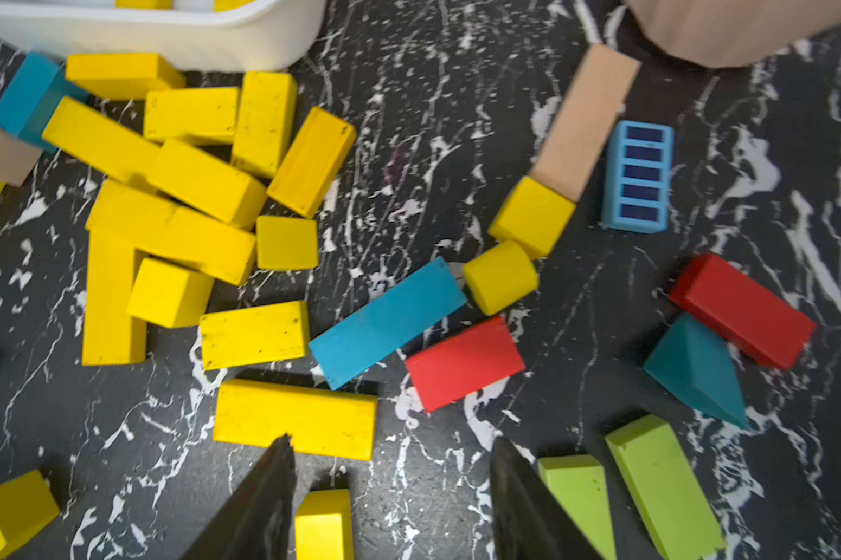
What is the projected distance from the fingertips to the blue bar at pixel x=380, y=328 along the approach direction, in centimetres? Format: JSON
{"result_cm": 10.3}
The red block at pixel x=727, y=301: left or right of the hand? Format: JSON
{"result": "right"}
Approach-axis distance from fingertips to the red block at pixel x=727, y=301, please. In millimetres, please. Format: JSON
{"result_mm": 102}
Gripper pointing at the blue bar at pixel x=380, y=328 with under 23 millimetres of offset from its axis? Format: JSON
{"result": false}
